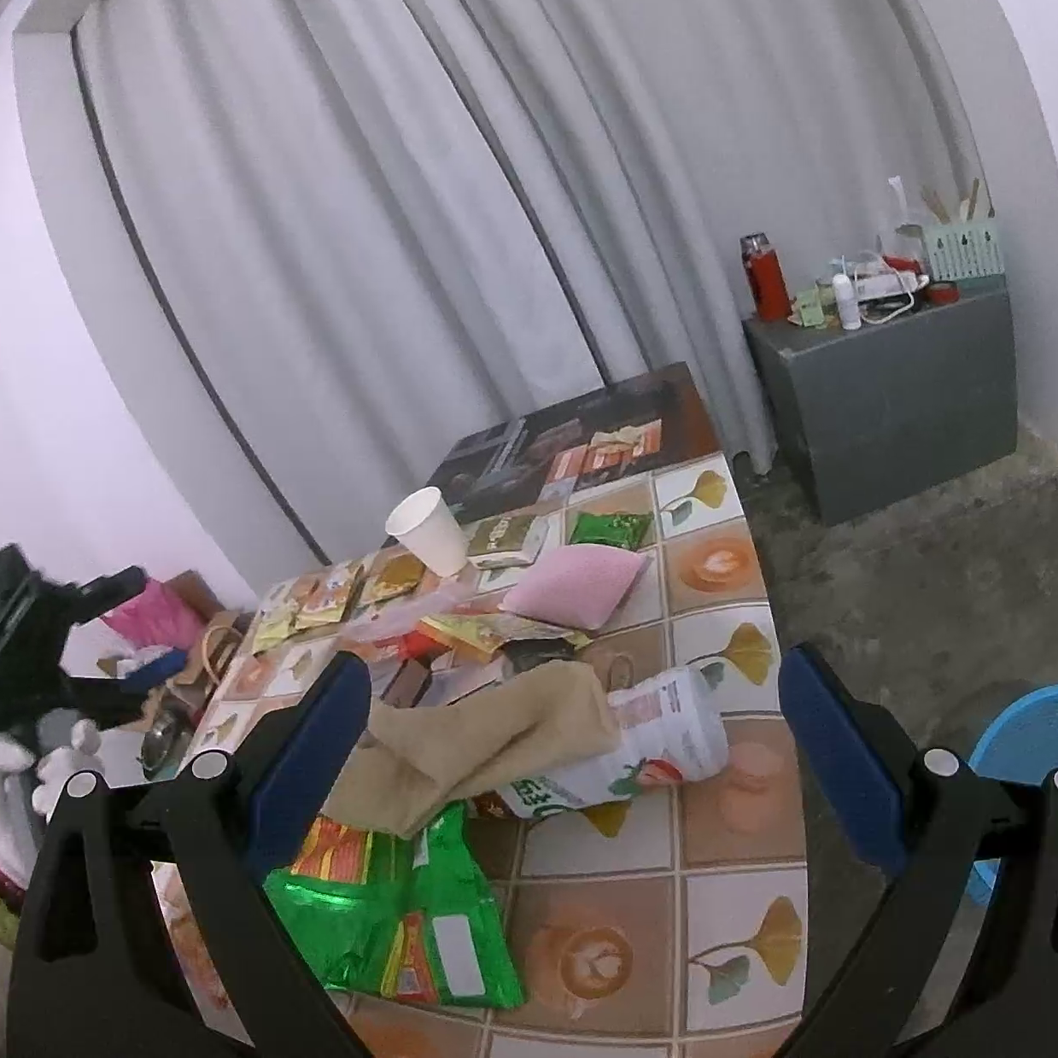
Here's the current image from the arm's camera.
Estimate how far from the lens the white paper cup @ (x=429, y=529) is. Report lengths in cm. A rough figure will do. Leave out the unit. 54
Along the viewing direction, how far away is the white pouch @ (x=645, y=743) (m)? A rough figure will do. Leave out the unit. 0.24
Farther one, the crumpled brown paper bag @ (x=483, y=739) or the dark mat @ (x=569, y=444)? dark mat
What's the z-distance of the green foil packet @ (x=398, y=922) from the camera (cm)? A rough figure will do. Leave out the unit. 22
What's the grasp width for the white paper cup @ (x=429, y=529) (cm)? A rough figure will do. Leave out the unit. 6
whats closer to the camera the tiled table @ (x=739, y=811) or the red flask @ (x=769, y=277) tiled table
